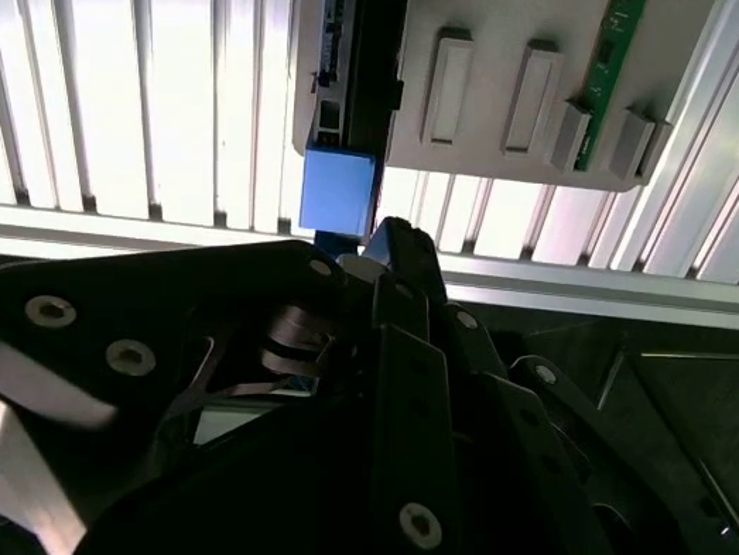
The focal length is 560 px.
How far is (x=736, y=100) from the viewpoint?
31.9 centimetres

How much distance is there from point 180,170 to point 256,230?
0.191 feet

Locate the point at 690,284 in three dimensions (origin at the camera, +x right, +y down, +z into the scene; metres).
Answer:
(0.221, 0.005, 0.387)

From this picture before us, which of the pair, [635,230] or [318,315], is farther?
[635,230]

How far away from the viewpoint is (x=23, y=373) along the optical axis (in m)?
0.068

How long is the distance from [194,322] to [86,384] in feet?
0.083

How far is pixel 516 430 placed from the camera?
0.279 ft

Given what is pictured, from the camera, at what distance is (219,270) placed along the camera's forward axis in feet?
0.328

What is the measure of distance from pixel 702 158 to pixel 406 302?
304 millimetres

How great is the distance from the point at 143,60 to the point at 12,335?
27.2cm

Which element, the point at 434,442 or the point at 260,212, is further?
the point at 260,212

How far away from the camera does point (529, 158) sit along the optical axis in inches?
12.70

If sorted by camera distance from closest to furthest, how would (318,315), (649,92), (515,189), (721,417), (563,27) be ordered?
(318,315) < (563,27) < (649,92) < (515,189) < (721,417)

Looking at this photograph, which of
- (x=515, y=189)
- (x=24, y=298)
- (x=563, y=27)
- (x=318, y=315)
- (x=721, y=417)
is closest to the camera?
(x=24, y=298)

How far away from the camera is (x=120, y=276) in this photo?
0.086 meters

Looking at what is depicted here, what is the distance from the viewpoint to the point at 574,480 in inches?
3.16

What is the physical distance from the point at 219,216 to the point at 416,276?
0.246 metres

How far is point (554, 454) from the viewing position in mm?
84

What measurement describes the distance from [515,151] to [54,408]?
28.6 centimetres

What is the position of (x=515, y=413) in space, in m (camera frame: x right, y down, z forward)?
(0.023, 0.022, 0.090)

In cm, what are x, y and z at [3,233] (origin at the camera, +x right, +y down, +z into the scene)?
(-23.2, -2.8, 34.9)

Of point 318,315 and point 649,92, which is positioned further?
point 649,92

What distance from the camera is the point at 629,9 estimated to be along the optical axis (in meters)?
0.268
